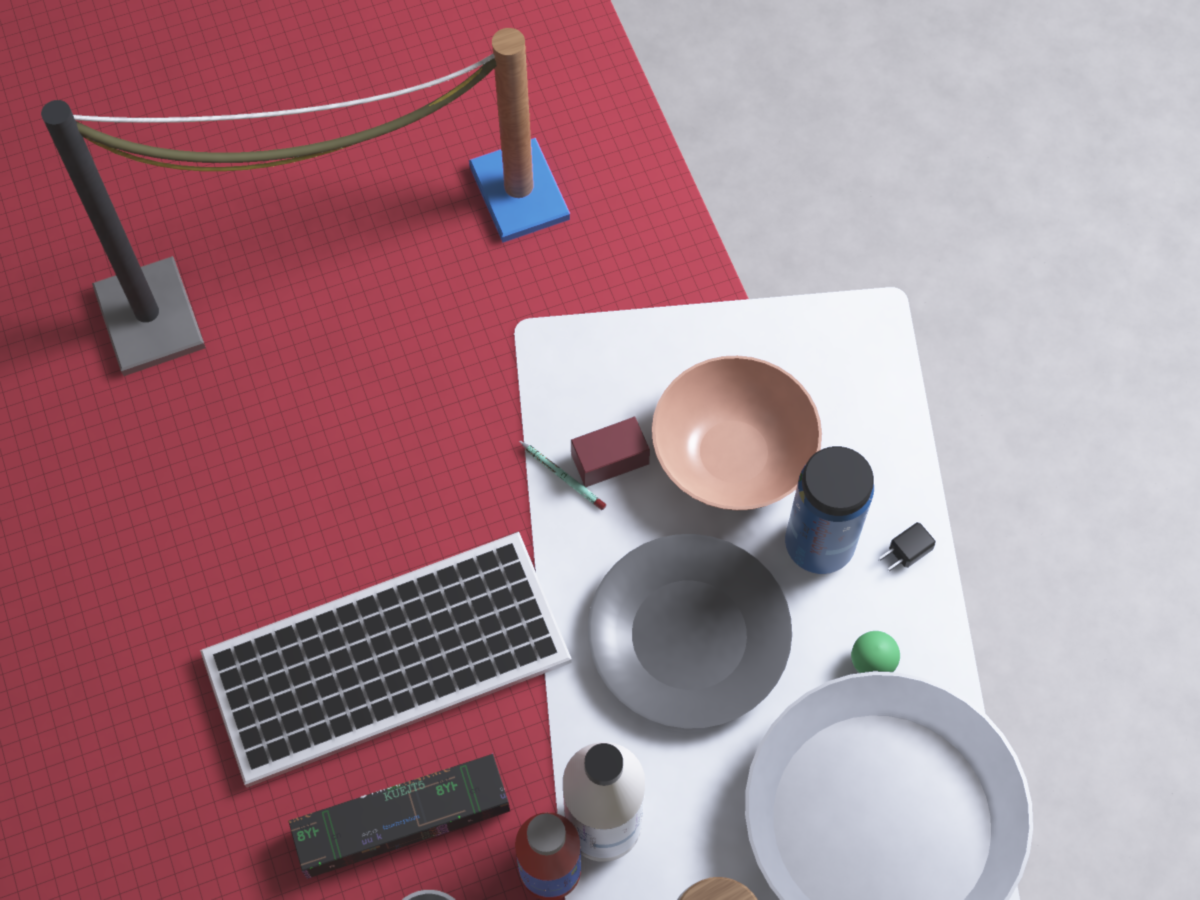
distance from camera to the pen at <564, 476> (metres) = 1.75
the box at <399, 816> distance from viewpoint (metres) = 1.60
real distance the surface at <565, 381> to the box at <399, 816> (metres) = 0.45
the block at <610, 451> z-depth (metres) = 1.73
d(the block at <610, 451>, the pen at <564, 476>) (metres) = 0.05
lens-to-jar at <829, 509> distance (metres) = 1.59
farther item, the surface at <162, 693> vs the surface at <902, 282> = surface at <902, 282>
